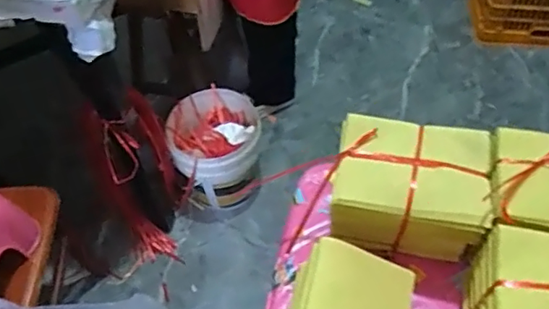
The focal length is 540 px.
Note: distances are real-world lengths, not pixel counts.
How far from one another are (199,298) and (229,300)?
8.1 cm

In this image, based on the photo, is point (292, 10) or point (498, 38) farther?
point (498, 38)

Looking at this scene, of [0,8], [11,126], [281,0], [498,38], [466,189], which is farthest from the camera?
[498,38]

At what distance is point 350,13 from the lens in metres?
1.938

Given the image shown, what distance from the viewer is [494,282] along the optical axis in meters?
0.529

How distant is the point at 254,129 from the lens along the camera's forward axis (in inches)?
55.12

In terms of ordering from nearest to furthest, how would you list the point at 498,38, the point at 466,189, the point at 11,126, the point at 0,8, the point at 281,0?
the point at 466,189
the point at 0,8
the point at 281,0
the point at 11,126
the point at 498,38

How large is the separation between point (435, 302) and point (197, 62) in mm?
1322

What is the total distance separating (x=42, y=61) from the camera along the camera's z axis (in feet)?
5.123

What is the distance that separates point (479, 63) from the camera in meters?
1.811

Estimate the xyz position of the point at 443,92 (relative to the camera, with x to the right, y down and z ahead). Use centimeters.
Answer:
(54.5, -20.1, 175.5)

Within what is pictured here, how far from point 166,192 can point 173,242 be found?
0.142 m

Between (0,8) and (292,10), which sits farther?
(292,10)

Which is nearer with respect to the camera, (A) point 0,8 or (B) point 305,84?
(A) point 0,8

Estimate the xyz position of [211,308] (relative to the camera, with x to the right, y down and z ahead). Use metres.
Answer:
(-0.164, 0.402, 1.416)

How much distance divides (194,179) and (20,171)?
0.642 metres

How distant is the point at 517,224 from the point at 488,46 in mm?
1448

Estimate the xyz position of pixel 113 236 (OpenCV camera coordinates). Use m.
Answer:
(-0.465, 0.236, 1.568)

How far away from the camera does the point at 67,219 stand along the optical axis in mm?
1624

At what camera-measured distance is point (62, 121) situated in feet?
5.448

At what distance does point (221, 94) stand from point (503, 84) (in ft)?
3.040

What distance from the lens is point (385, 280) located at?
0.587m

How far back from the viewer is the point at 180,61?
5.820 ft
